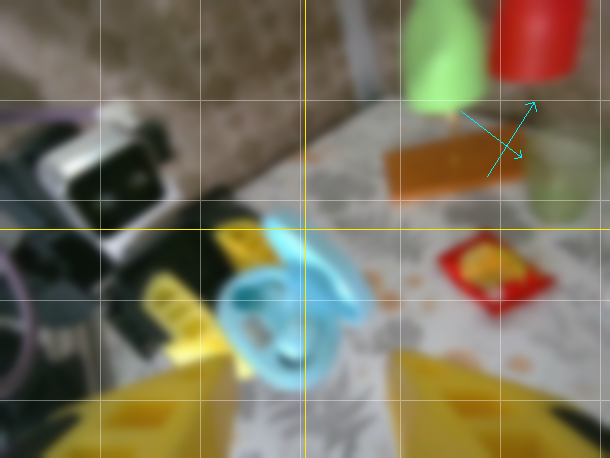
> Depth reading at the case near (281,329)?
approx. 159 millimetres
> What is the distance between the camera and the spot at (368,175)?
approx. 630 millimetres
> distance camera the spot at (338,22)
approx. 775 millimetres
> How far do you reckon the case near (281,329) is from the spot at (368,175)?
approx. 503 millimetres
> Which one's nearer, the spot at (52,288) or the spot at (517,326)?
the spot at (52,288)
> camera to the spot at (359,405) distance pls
approx. 358 millimetres
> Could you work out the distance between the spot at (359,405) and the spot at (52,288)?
approx. 281 millimetres
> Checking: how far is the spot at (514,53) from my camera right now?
approx. 366 millimetres
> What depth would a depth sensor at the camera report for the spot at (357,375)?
approx. 381 millimetres
